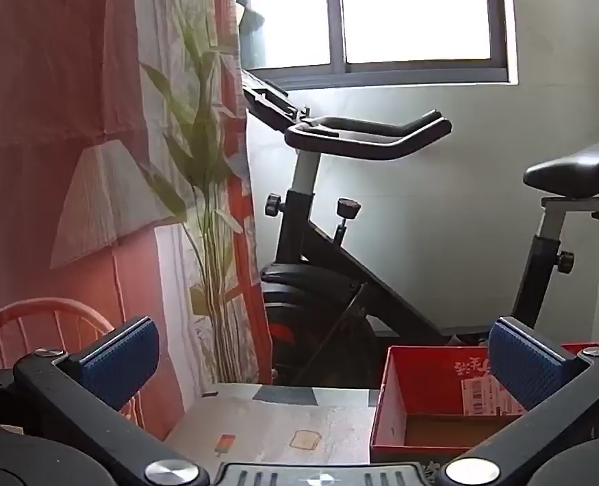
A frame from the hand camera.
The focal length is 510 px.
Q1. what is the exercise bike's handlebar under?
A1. the handlebar is under the window.

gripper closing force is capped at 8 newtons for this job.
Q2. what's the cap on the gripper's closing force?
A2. 8 newtons

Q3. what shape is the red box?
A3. rectangular

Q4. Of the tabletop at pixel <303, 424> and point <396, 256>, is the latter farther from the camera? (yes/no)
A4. yes

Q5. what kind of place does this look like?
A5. a room in a home

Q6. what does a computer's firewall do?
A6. filters network traffic

